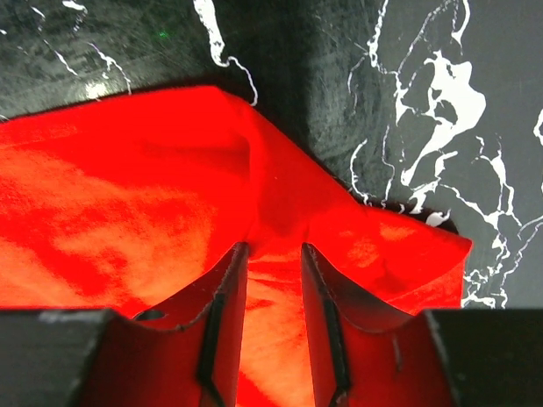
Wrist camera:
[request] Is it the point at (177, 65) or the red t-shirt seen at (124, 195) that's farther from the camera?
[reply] The red t-shirt seen at (124, 195).
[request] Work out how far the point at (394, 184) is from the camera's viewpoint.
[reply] Around 0.162 m.
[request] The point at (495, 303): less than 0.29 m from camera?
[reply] Yes.
